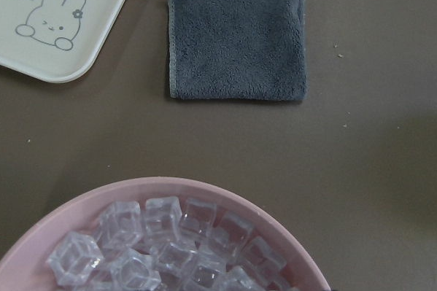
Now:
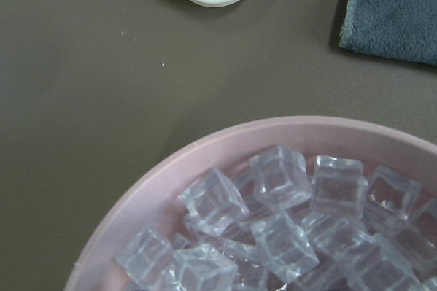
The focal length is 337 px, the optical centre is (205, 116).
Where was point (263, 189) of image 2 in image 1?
[109, 239]
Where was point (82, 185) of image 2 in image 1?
out of view
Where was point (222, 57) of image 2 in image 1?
[80, 123]
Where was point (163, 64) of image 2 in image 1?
[29, 140]
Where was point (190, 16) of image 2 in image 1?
[45, 93]
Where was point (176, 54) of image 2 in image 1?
[39, 129]
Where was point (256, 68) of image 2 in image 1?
[110, 127]
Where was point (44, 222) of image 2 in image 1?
out of view
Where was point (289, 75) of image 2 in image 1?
[137, 127]
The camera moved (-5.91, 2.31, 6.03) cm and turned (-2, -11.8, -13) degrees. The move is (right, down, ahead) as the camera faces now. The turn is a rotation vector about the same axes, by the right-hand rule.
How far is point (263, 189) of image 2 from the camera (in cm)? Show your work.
Match in image 1: (109, 239)
Lens distortion: small
Corrected for the turn = (109, 239) rotated by (2, 11.8, 13) degrees = (159, 205)
Shift in x = 159 − 263 = -104 px
Pixels from centre = 159 − 205 = -46 px
Depth = (focal length × move right − pixels from centre × move ahead) ÷ shift = (337 × (-5.91) − (-46) × 6.03) ÷ (-104) = (-1991.67 − (-277.38)) ÷ (-104) = -1714.29 ÷ (-104) = 16.5 cm
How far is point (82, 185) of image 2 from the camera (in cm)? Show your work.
Match in image 1: out of view, so can't triangulate
Depth ≈ 24.8 cm
